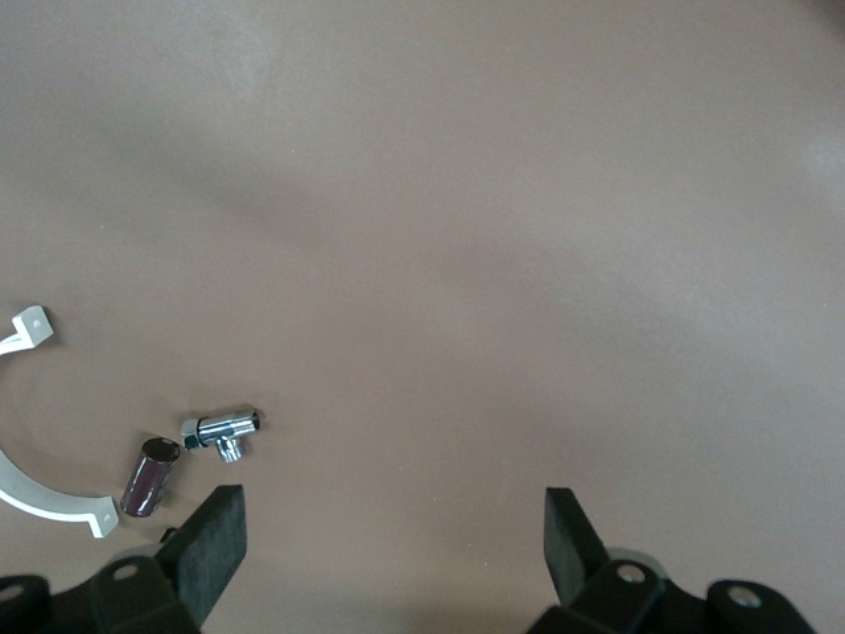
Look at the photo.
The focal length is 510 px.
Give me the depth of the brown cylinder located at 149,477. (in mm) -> 412 millimetres
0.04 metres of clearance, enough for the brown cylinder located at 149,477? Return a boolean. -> true
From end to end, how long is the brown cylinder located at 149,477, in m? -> 0.068 metres
